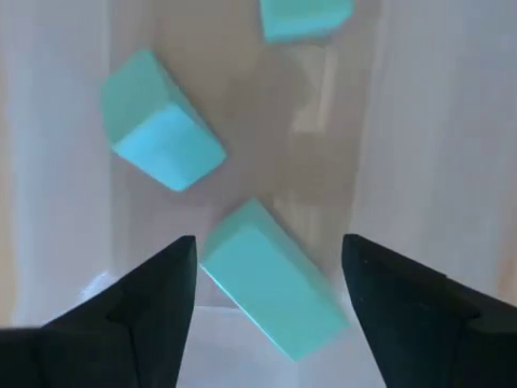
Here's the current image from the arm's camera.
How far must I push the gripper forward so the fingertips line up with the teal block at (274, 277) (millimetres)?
19 millimetres

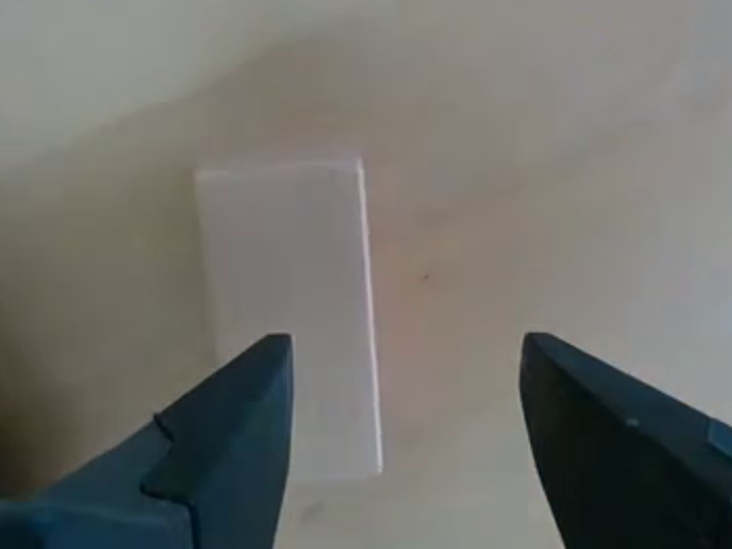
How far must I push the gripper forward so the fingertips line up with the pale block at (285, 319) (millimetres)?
39 millimetres

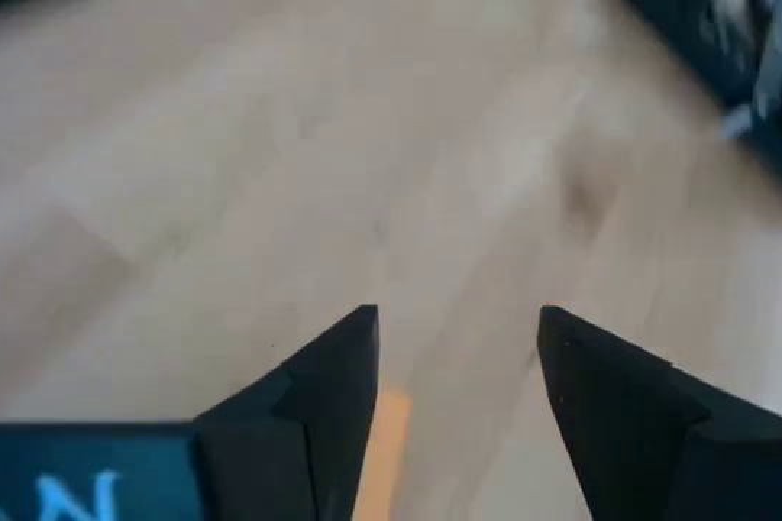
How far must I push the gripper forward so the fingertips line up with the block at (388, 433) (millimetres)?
38 millimetres

